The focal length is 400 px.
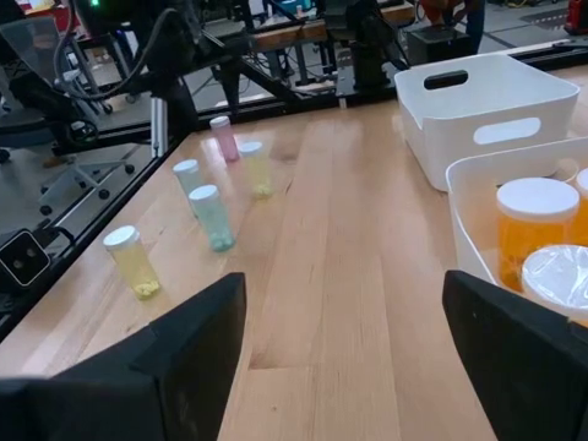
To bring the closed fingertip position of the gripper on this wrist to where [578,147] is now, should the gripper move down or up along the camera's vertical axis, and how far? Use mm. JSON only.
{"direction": "up", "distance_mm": 68}

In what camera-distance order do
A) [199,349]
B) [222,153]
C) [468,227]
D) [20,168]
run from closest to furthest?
[199,349] → [468,227] → [222,153] → [20,168]

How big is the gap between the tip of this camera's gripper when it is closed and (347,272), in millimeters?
218

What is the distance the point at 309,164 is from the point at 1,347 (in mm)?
364

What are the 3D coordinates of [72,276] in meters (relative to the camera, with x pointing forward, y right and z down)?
(0.410, -0.222, 0.056)

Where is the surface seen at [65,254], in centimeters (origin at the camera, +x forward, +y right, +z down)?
(44.4, -24.8, 3.7)

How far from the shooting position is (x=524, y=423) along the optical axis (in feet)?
0.232

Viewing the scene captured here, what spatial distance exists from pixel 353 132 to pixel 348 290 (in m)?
0.334

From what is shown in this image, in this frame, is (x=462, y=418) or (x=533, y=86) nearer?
(x=462, y=418)

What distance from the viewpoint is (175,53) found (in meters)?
0.504

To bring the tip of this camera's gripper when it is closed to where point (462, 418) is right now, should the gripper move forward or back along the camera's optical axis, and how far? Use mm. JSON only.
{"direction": "forward", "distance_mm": 98}

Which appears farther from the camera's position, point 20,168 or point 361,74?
point 20,168

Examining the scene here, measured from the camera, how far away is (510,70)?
0.451 meters

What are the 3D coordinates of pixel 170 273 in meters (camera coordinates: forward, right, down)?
(0.377, -0.114, 0.050)

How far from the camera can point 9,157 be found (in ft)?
12.605

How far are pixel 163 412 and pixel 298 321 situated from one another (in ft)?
0.767

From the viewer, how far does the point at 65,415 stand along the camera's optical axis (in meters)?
0.041

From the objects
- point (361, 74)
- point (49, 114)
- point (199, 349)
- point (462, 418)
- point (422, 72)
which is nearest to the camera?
point (199, 349)

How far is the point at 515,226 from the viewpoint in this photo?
235 mm

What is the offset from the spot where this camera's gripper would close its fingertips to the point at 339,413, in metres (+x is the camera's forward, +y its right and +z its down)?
(0.117, 0.010, 0.092)

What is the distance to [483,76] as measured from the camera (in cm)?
48.8

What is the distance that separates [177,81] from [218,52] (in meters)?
0.194

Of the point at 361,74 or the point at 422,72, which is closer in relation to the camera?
the point at 422,72

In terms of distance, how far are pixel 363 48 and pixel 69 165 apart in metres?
3.316

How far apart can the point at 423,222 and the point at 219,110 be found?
531 millimetres

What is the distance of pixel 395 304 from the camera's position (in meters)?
0.282

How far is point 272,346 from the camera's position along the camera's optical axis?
0.909 feet
